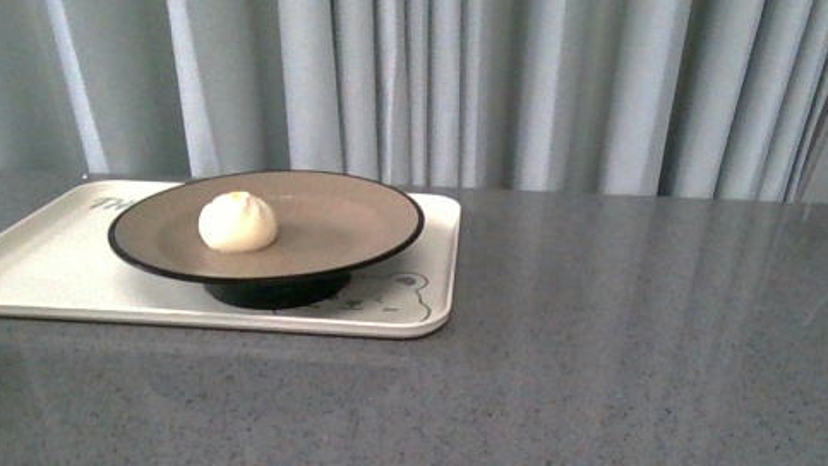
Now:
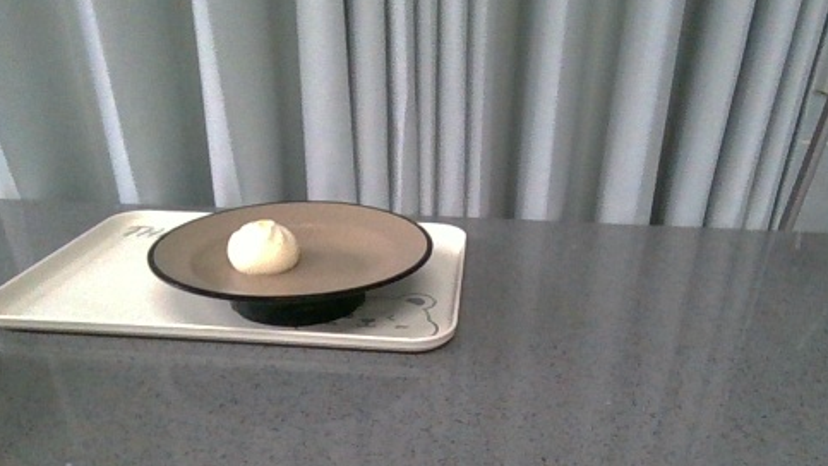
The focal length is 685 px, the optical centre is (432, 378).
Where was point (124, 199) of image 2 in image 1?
[92, 168]
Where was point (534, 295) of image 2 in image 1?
[534, 274]
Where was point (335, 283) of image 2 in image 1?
[317, 262]
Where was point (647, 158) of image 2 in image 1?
[655, 124]
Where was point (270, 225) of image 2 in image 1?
[244, 197]
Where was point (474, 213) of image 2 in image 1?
[469, 183]
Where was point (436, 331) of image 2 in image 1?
[428, 315]
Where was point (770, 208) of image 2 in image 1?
[786, 178]
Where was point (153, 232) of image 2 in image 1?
[121, 204]
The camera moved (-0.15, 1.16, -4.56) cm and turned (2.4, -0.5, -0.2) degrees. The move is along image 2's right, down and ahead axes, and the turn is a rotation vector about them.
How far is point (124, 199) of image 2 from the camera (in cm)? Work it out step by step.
Match in image 1: (92, 168)
Lens distortion: small
Without the rotation = (92, 168) rotated by (-2.4, 0.5, 0.2) degrees = (104, 199)
Parallax in x = 104 − 124 = -20 px
Pixels from centre = 104 − 432 = -328 px
Depth = (focal length × move right − pixels from centre × move ahead) ÷ parallax = (685 × (-0.15) − (-328) × (-4.56)) ÷ (-20) = (-102.75 − 1495.68) ÷ (-20) = -1598.43 ÷ (-20) = 79.9 cm
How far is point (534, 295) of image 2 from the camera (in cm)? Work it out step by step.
Match in image 1: (534, 274)
Lens distortion: small
Without the rotation = (534, 274) rotated by (-2.4, 0.5, 0.2) degrees = (540, 303)
Parallax in y = 303 − 295 = 8 px, too small to triangulate
Estimated depth ≈ 60.3 cm
